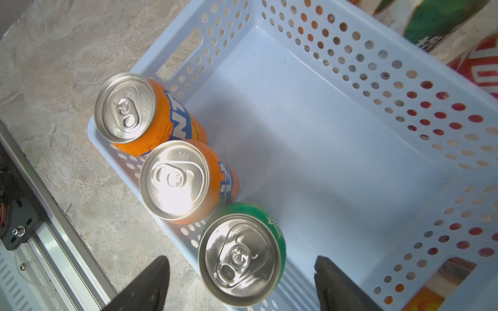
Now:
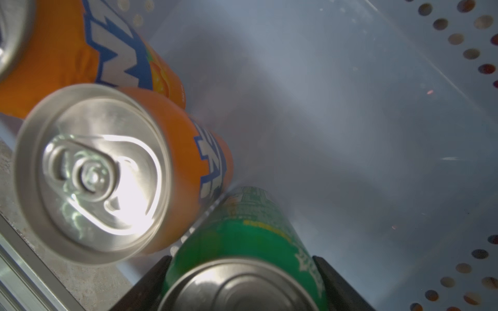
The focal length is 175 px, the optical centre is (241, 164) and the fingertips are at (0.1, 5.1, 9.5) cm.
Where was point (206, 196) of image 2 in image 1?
[223, 192]
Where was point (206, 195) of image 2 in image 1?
[223, 191]
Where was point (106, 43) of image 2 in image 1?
[176, 119]
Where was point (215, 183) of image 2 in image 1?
[227, 188]
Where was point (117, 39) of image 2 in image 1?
[179, 115]
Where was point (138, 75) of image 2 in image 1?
[186, 131]
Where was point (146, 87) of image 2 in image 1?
[189, 136]
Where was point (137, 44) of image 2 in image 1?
[186, 115]
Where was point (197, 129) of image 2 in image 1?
[218, 158]
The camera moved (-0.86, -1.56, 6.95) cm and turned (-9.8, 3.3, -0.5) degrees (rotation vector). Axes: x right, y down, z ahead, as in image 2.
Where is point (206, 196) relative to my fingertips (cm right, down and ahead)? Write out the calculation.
Match in image 1: (223, 192)
Lens distortion: small, but non-square pixels can throw off triangulation
Depth ≈ 7.9 cm
Right of the camera = (x − centre x) × depth ÷ focal length = (206 − 241) × 7.9 ÷ 175 = -1.6 cm
Down from the camera = (y − centre y) × depth ÷ focal length = (196 − 164) × 7.9 ÷ 175 = 1.4 cm
From the fingertips = (right, down, depth) − fingertips = (-1.6, 1.4, 7.9) − (0.1, 5.1, 9.5) = (-1.7, -3.7, -1.6) cm
Between the fingers? no
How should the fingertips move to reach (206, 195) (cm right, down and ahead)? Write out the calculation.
Match in image 1: (223, 191)
Lens distortion: small
Without the rotation = (223, 191) rotated by (9.8, -3.3, 0.5) degrees = (213, 161)
Parallax in y = 161 − 195 = -34 px
Pixels from centre = 161 − 164 = -3 px
Depth = (focal length × move down − pixels from centre × move ahead) ÷ parallax = (175 × (-1.56) − (-3) × 6.95) ÷ (-34) = (-273 − (-20.85)) ÷ (-34) = -252.15 ÷ (-34) = 7.4 cm
Right of the camera = (x − centre x) × depth ÷ focal length = (206 − 241) × 7.4 ÷ 175 = -1.5 cm
Down from the camera = (y − centre y) × depth ÷ focal length = (195 − 164) × 7.4 ÷ 175 = 1.3 cm
From the fingertips = (right, down, depth) − fingertips = (-1.5, 1.3, 7.4) − (0.1, 5.1, 9.5) = (-1.6, -3.8, -2.1) cm
Between the fingers? no
